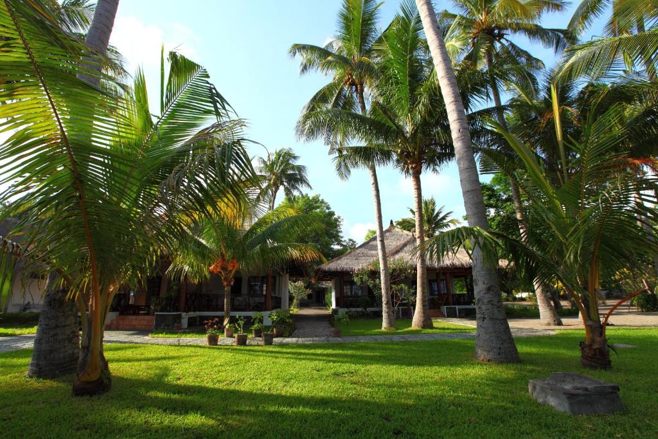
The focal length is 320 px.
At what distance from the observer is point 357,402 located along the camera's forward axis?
376cm

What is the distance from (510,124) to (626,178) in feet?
34.3

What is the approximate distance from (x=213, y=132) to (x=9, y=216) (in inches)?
80.5

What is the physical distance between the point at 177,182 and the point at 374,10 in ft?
41.4

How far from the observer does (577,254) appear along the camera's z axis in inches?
172

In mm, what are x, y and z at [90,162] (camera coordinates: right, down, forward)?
(-2174, -515, 2959)

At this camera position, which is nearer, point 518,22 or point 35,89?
point 35,89

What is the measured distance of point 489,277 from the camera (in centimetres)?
561

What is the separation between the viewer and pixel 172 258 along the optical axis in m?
4.59

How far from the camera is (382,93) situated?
11008 millimetres

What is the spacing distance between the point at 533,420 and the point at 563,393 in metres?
0.51

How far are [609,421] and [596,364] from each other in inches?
89.6

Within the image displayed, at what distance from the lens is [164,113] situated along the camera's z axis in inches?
165

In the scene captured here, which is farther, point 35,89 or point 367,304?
point 367,304

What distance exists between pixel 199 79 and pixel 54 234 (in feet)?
7.90

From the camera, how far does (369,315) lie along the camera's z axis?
58.1ft

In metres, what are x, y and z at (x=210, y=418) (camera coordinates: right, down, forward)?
(-1.22, 2.04, 3.34)

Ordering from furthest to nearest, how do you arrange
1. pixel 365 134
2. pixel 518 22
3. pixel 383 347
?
1. pixel 518 22
2. pixel 365 134
3. pixel 383 347

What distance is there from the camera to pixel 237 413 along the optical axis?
3.47 metres

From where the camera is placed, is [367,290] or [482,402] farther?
[367,290]

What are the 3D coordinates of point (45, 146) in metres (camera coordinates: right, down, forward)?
(-2.35, -0.60, 2.69)

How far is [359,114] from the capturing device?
404 inches

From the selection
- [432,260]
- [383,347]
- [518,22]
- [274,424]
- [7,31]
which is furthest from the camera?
[518,22]
